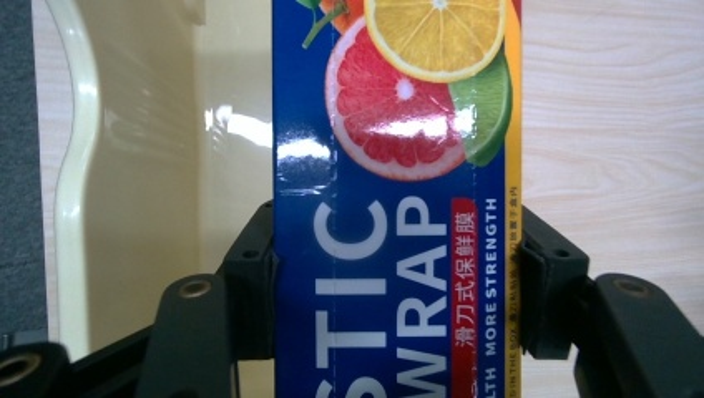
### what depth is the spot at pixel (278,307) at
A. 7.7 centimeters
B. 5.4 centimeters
A. 7.7 centimeters

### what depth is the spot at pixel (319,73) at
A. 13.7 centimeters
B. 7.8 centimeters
B. 7.8 centimeters

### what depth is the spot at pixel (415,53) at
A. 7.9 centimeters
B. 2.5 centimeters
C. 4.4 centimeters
A. 7.9 centimeters

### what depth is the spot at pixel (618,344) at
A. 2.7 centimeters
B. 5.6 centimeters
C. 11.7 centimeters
B. 5.6 centimeters

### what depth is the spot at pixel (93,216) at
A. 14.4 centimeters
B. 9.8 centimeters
A. 14.4 centimeters

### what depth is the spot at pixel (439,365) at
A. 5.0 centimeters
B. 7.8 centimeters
B. 7.8 centimeters

